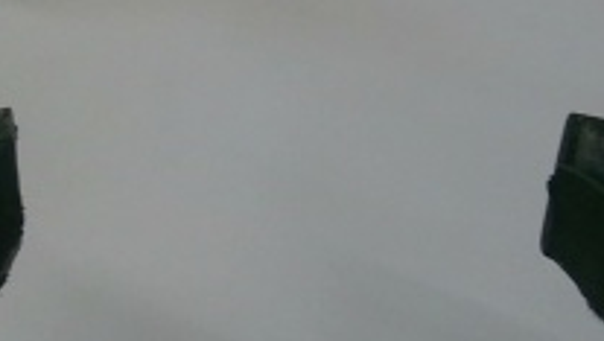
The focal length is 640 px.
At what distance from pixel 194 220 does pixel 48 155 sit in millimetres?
66

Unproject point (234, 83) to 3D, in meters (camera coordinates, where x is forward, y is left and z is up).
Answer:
(0.263, 0.028, 0.037)

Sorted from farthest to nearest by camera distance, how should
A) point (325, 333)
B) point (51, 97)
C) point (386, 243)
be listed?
point (51, 97) > point (386, 243) > point (325, 333)

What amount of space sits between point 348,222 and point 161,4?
0.539ft

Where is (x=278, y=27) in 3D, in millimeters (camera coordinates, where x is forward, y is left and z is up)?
(293, 11, 67)

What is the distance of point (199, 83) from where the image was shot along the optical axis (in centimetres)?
26.3

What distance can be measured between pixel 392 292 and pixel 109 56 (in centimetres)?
16.3

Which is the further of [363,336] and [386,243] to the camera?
[386,243]

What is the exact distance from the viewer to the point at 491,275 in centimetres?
19.9

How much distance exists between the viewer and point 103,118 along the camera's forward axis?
0.804ft

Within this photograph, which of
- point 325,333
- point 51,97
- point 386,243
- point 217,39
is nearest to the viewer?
point 325,333

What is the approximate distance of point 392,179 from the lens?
22.5cm

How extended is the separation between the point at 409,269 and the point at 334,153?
54mm

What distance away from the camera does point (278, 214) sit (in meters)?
0.21

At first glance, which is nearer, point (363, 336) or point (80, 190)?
point (363, 336)

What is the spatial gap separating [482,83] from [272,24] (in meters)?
0.10

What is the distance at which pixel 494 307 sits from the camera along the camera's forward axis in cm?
19.1

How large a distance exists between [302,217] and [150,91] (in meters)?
0.09

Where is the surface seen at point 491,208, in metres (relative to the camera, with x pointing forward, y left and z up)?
(0.217, -0.060, -0.012)

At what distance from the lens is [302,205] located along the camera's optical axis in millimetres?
215

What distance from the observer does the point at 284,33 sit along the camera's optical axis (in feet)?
0.95

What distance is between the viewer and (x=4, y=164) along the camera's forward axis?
3.19 inches

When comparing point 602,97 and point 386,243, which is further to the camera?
point 602,97
